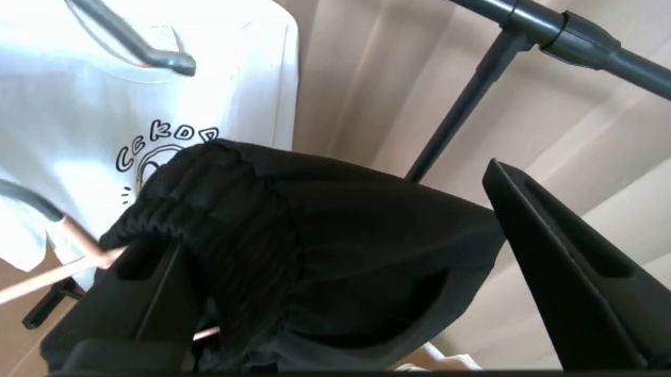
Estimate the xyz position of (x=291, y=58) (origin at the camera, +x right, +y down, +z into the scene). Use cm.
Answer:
(-6.9, -20.3, 53.3)

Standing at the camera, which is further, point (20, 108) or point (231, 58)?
point (231, 58)

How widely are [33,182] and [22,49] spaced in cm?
19.0

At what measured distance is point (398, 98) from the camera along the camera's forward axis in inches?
22.90

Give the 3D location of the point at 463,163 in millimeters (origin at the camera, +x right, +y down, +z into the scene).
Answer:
(247, -49, 665)

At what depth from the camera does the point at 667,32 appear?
1.343 feet

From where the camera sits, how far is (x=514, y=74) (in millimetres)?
515

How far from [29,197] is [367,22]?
527 millimetres

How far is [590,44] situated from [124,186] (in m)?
0.58

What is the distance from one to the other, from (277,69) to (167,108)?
0.17 m

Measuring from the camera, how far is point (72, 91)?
38.5 centimetres

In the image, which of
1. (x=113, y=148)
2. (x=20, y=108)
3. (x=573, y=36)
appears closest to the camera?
(x=573, y=36)

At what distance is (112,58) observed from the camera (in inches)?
14.99

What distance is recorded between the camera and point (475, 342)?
1177mm

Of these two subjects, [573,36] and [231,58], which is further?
[231,58]

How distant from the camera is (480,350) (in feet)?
3.98

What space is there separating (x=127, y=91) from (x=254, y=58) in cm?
17.4

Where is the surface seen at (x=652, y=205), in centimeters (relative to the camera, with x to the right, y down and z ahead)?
(53.8, 2.8, 57.9)

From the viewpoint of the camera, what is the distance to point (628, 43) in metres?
0.43

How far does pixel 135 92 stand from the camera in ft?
1.42

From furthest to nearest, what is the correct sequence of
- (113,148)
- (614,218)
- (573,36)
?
(614,218) > (113,148) > (573,36)

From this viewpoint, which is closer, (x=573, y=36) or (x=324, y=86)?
(x=573, y=36)

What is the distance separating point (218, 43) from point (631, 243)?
80.6 centimetres
